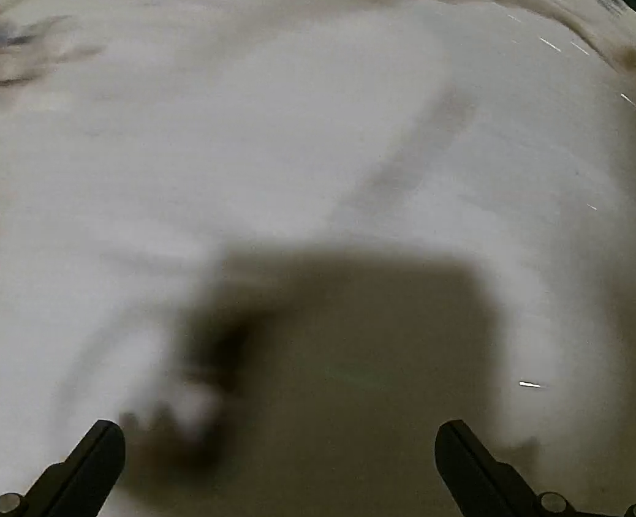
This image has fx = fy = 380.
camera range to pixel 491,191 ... 21 cm.
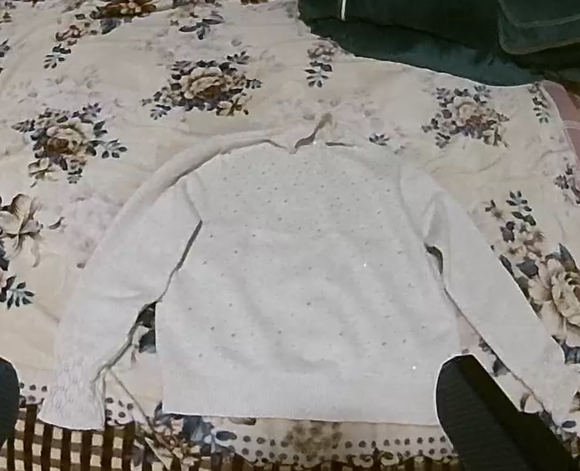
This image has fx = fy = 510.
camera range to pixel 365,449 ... 67 cm.
